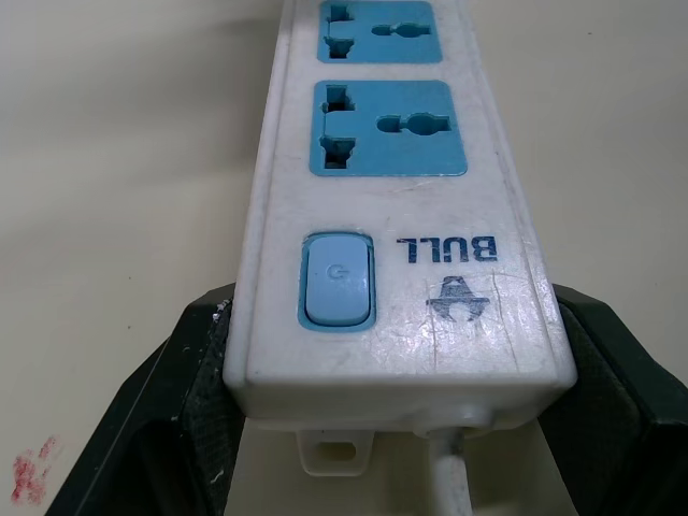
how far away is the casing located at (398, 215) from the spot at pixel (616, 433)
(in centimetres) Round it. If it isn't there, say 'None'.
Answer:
About 5 cm
